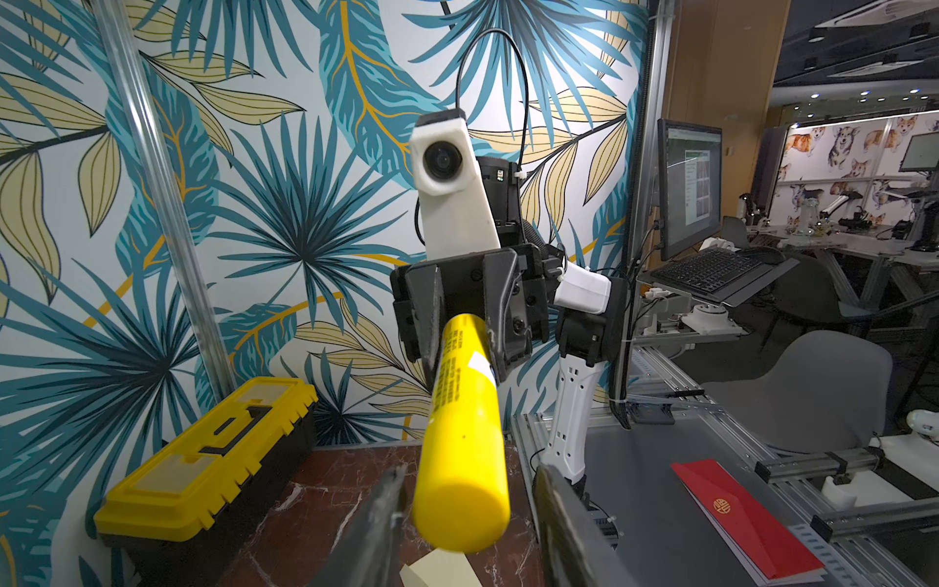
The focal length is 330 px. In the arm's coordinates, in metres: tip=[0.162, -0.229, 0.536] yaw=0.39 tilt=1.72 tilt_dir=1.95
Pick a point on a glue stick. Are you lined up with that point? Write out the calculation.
Glue stick: at (459, 488)
Going straight down, the gripper lands at: (468, 478)
Offset right in the picture ≈ -0.002 m
Offset up in the picture ≈ -0.012 m
Picture right, in the arm's axes = (cos(yaw), sin(yaw)) = (cos(0.39), sin(0.39)) = (0.925, 0.380)
Picture up, in the arm's axes = (-sin(yaw), cos(yaw)) = (-0.380, 0.925)
Move = offset right * picture right + offset up * picture up = -0.002 * (0.925, 0.380) + (-0.012) * (-0.380, 0.925) = (0.003, -0.012) m
Goal = tip + move = (0.162, -0.229) + (0.003, -0.012) = (0.165, -0.241) m
Distance to move = sqrt(0.003^2 + (-0.012)^2) = 0.012 m
Lined up (within 0.02 m)? 0.012 < 0.02, so yes
